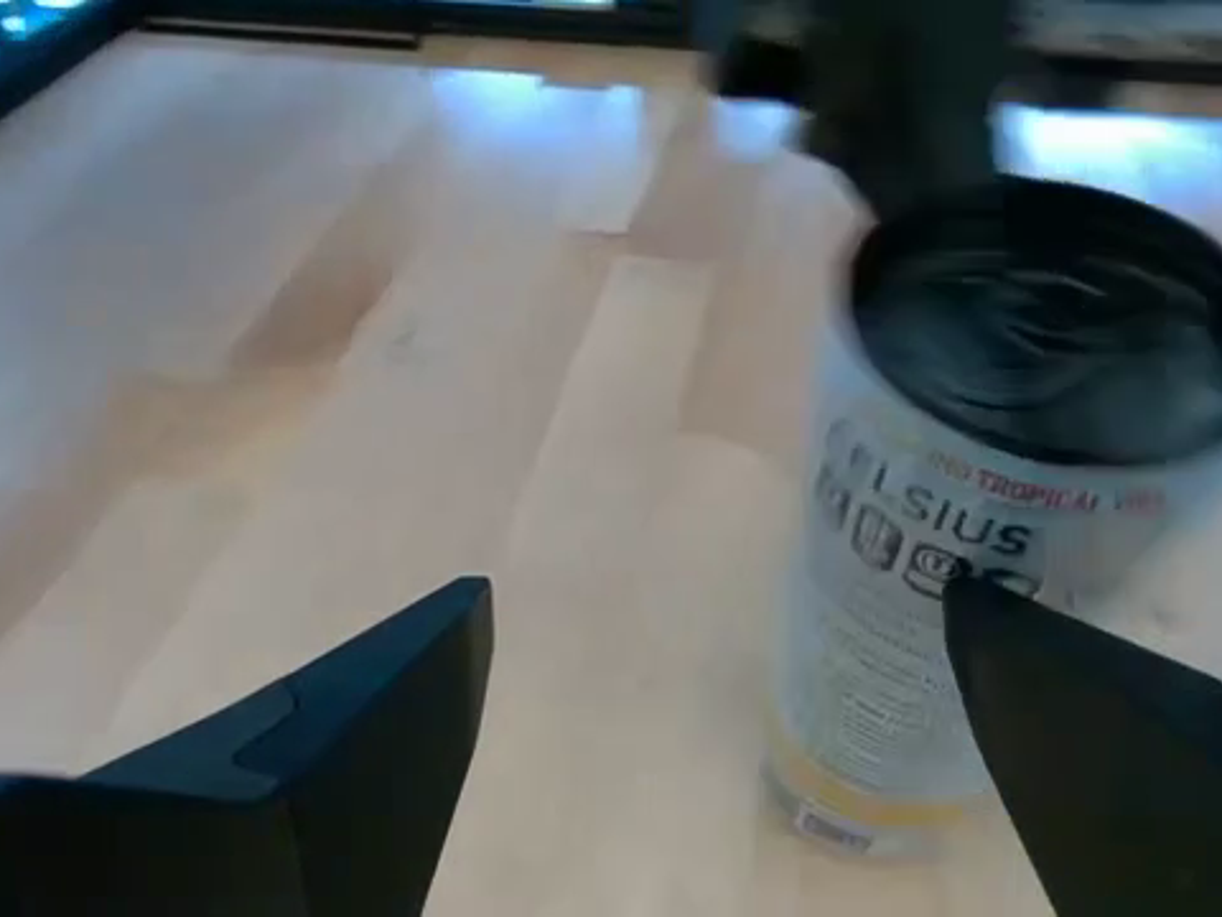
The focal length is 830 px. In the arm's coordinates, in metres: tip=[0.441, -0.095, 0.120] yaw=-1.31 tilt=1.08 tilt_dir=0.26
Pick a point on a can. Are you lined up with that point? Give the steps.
Can: pixel (938, 500)
Going straight down, the gripper lands at: (693, 883)
Offset right in the picture ~ 0.030 m
Offset up in the picture ~ 0.012 m
Picture right, in the arm's axes = (cos(yaw), sin(yaw)) = (cos(-1.31), sin(-1.31)) = (0.258, -0.966)
Picture up, in the arm's axes = (-sin(yaw), cos(yaw)) = (0.966, 0.258)
Move = offset right * picture right + offset up * picture up = 0.030 * (0.258, -0.966) + 0.012 * (0.966, 0.258) = (0.019, -0.026) m
New position = tip + move = (0.441, -0.095) + (0.019, -0.026) = (0.460, -0.121) m
Distance to move = sqrt(0.019**2 + (-0.026)**2) = 0.032 m
Lined up (within 0.02 m)? 0.032 >= 0.02, so no
